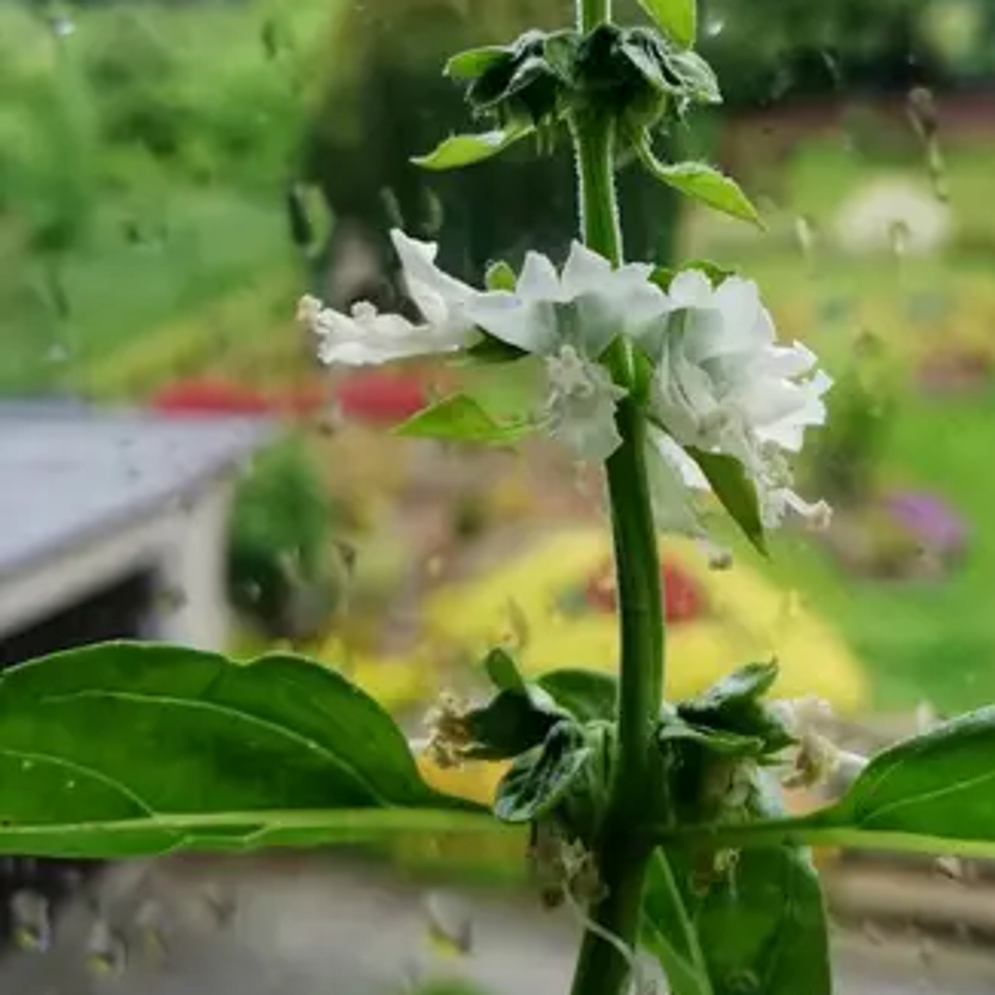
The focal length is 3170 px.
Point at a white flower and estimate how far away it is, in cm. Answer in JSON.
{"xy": [737, 386], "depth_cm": 18.7}
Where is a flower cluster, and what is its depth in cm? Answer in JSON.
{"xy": [672, 334], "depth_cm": 18.7}
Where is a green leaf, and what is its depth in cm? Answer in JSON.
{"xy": [743, 975], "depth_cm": 20.4}
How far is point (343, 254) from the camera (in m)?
0.271
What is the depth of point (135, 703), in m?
0.197
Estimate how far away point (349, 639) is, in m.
0.275
